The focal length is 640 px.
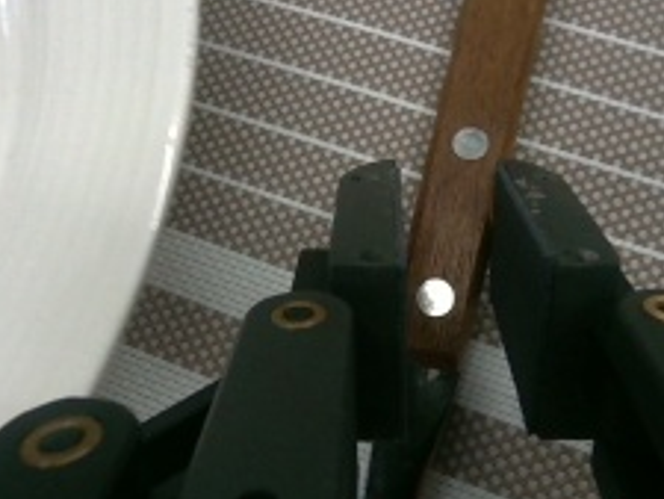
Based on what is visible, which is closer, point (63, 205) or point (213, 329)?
point (63, 205)

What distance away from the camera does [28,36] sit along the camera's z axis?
0.118 meters

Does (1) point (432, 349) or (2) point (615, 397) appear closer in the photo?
(2) point (615, 397)

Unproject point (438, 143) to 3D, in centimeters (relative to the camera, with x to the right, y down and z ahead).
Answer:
(1.7, -1.7, 9.8)

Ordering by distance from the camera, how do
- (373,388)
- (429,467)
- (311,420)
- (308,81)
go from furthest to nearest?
(308,81) > (429,467) > (373,388) > (311,420)

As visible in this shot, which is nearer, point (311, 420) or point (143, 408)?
point (311, 420)

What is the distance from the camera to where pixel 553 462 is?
0.104 meters

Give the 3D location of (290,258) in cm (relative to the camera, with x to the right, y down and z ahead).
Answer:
(-0.7, 0.2, 12.0)

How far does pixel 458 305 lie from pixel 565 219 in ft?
0.073

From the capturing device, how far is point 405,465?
9.4cm

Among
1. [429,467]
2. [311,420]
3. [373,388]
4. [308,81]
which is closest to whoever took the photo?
[311,420]

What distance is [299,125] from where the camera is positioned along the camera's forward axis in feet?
0.412

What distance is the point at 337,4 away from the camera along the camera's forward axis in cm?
13.0

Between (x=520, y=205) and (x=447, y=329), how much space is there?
0.073ft

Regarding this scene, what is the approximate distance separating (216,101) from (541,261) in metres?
0.079

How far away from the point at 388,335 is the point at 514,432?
0.145 feet

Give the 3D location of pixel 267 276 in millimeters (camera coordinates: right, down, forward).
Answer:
(-12, 5, 120)

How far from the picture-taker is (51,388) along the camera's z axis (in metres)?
0.086

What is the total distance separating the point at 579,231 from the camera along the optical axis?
77mm

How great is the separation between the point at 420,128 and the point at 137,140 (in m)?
0.053

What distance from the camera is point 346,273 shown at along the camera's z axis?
2.95 inches

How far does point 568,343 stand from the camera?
7.4 cm

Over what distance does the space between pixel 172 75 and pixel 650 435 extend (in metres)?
0.075
